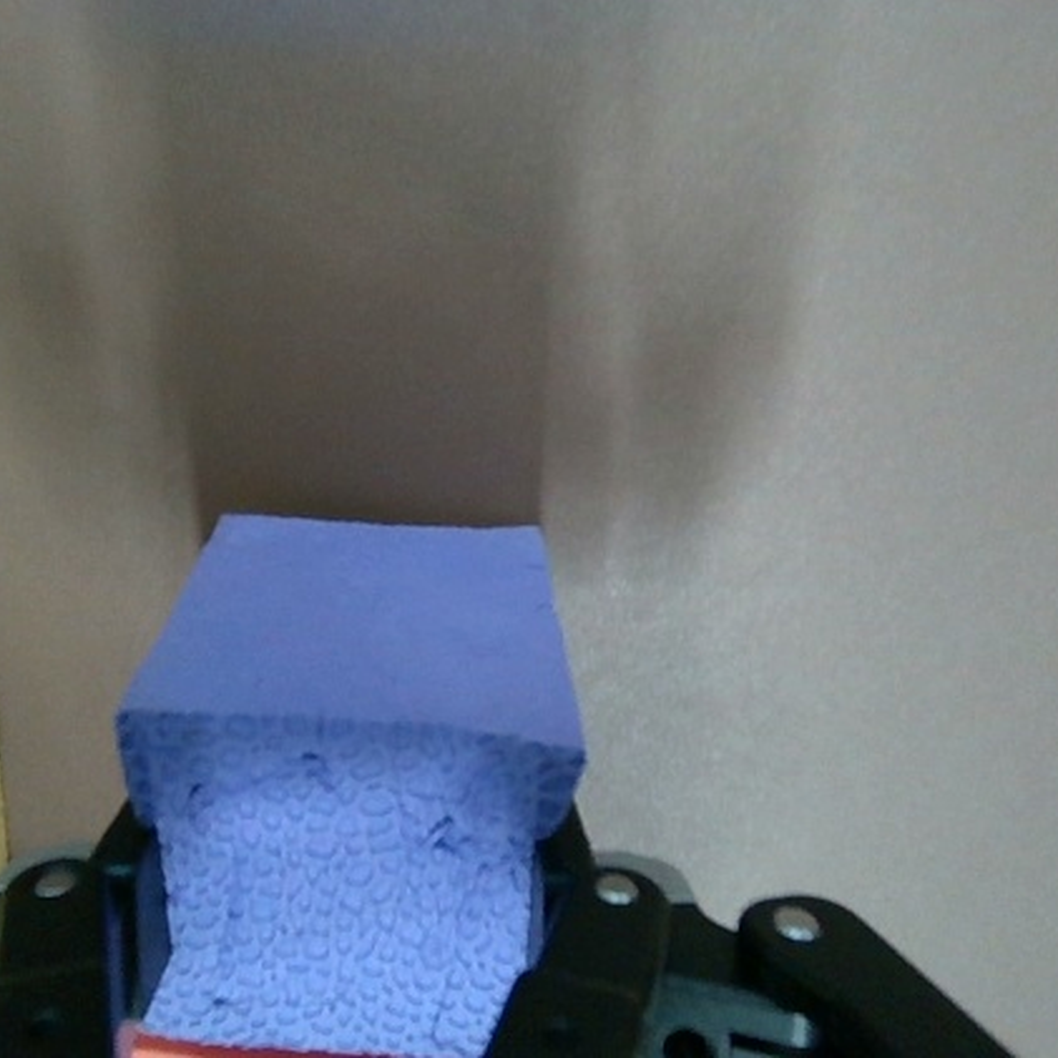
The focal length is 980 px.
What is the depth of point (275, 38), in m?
0.16
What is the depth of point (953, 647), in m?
0.18
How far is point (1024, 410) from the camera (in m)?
0.16
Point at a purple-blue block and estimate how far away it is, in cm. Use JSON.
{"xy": [348, 719], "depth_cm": 12.0}
